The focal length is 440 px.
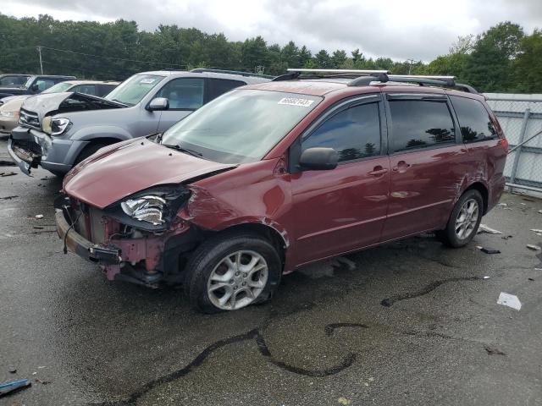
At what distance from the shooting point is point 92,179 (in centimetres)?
347

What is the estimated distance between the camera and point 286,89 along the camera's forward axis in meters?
4.25

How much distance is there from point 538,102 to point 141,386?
8991 millimetres

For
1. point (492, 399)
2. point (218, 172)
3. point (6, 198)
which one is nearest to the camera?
point (492, 399)

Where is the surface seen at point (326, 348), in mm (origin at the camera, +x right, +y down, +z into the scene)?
(399, 1044, 3178)

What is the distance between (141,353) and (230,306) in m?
0.80

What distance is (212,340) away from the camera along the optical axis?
3176 millimetres

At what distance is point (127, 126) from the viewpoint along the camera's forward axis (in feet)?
22.2

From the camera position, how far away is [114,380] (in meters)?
2.72

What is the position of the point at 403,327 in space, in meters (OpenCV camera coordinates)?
(1.06, 0.99, 3.52)

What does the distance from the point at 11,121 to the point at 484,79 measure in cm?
7650

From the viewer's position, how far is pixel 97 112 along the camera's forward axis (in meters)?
6.62

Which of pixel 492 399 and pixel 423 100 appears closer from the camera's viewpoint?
pixel 492 399

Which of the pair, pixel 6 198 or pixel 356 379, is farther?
pixel 6 198

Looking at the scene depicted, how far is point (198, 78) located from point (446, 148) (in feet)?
15.3

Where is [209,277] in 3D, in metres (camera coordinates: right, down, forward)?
(-0.46, 0.56, 3.31)

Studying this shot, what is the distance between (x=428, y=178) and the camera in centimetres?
450

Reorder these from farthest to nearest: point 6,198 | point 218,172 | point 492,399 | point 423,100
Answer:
point 6,198, point 423,100, point 218,172, point 492,399

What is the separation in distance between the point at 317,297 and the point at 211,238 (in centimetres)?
119

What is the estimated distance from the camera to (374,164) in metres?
4.03

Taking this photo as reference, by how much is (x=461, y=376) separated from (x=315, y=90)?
2587 mm

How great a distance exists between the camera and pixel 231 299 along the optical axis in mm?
3529
